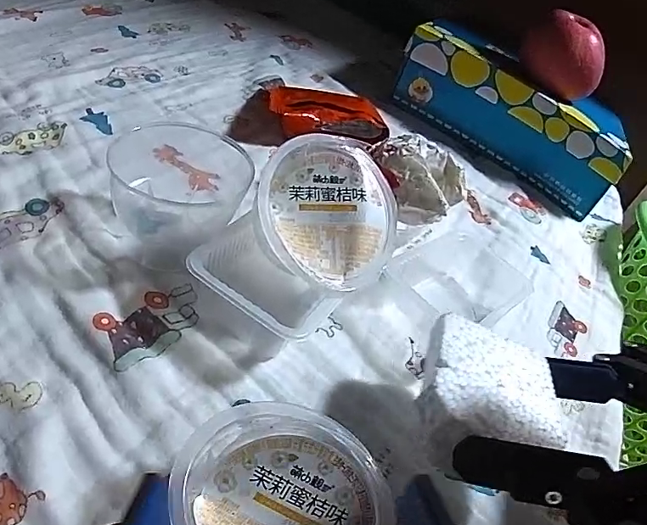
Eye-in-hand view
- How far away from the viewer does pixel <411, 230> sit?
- 0.329 m
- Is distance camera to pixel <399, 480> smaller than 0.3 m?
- Yes
